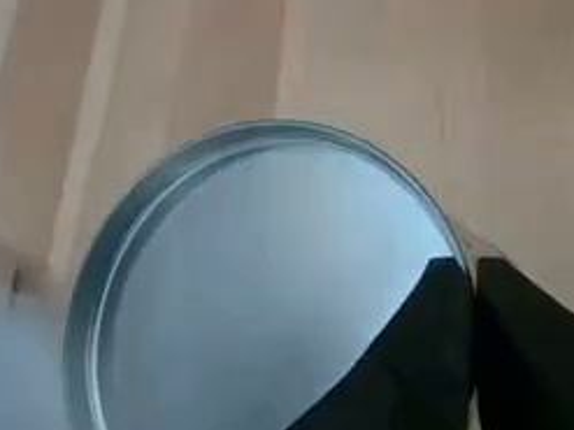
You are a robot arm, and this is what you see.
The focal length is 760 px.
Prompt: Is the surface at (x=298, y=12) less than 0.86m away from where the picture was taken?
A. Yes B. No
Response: A

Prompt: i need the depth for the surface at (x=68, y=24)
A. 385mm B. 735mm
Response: A

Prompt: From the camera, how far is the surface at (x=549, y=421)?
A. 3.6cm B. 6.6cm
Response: B

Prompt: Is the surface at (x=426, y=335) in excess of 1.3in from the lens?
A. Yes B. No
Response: A

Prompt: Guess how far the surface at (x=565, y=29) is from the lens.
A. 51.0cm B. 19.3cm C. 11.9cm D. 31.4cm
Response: D

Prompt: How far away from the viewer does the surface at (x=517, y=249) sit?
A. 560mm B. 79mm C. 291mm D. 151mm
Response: C

